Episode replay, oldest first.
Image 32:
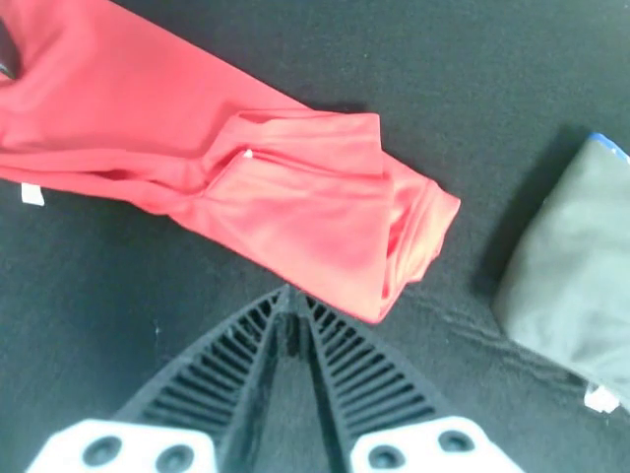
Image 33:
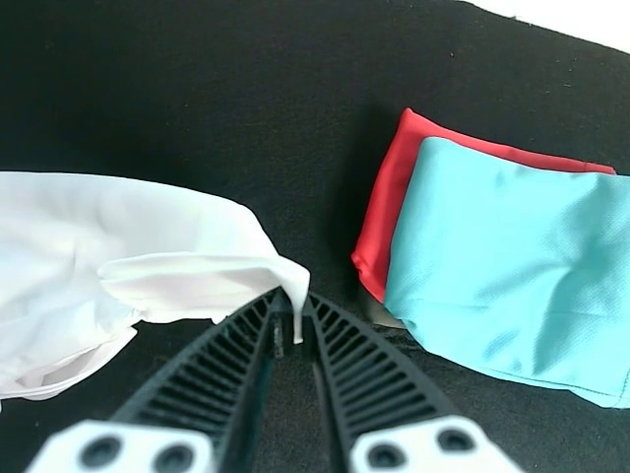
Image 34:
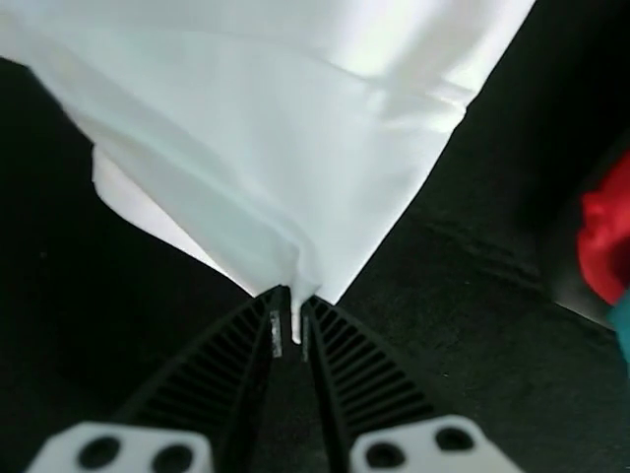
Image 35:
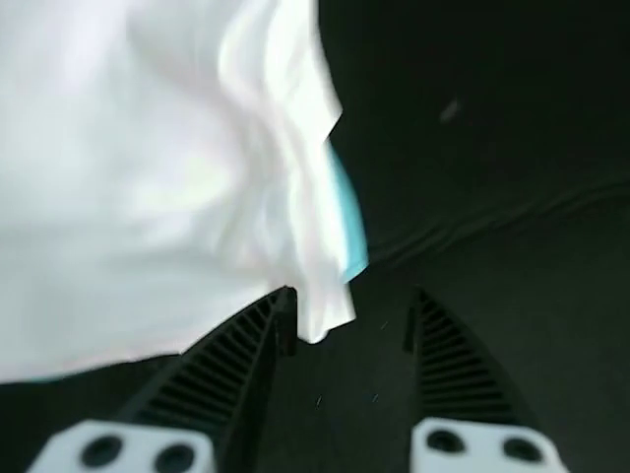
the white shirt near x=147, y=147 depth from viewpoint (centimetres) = 24
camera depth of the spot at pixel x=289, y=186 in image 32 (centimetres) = 30
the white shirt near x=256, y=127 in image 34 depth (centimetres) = 18
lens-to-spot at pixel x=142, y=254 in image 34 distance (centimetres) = 22
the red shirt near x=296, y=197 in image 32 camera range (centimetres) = 30
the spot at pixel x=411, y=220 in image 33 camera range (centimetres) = 27
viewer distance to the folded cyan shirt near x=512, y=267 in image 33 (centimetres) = 26
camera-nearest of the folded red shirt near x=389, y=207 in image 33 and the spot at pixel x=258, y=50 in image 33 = folded red shirt near x=389, y=207 in image 33
